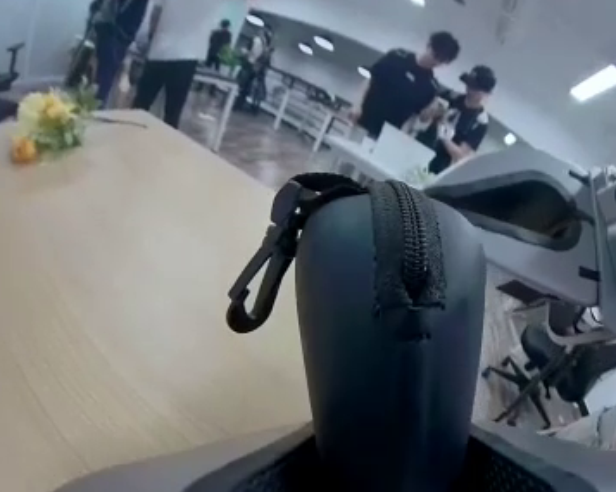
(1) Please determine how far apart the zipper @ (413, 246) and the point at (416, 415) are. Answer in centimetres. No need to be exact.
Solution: roughly 5 centimetres
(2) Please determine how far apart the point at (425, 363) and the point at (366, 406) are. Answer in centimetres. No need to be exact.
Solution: roughly 2 centimetres
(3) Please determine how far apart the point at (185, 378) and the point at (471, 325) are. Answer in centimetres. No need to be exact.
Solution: roughly 21 centimetres
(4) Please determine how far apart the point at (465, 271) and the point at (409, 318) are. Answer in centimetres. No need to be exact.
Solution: roughly 2 centimetres
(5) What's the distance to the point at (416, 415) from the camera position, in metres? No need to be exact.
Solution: roughly 0.06 metres
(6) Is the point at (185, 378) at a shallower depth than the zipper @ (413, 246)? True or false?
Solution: false
